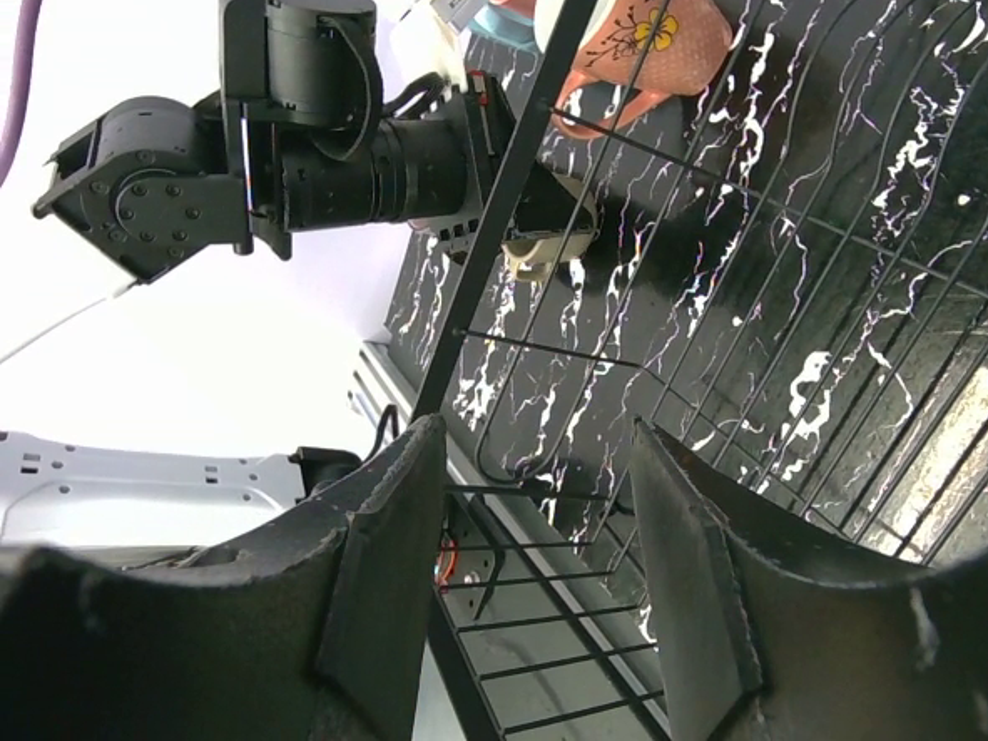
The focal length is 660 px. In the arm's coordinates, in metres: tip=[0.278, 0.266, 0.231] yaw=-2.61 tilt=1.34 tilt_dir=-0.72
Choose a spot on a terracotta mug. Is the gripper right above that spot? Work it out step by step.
Terracotta mug: pixel (692, 37)
Where the gripper would land: (952, 483)
Gap right in the image ≈ -0.072 m
Gap up in the image ≈ 0.260 m
Image right, in the arm's axes = (cos(yaw), sin(yaw)) = (cos(-2.61), sin(-2.61)) = (-0.862, -0.507)
Image up, in the arm's axes = (-sin(yaw), cos(yaw)) = (0.507, -0.862)
Move = gap right × image right + gap up × image up = -0.072 × (-0.862, -0.507) + 0.260 × (0.507, -0.862) = (0.194, -0.188) m
New position = tip + move = (0.278, 0.266) + (0.194, -0.188) = (0.472, 0.078) m
Length of the move = √(0.194² + (-0.188)²) = 0.270 m
Lined up (within 0.02 m)? 0.270 ≥ 0.02, so no
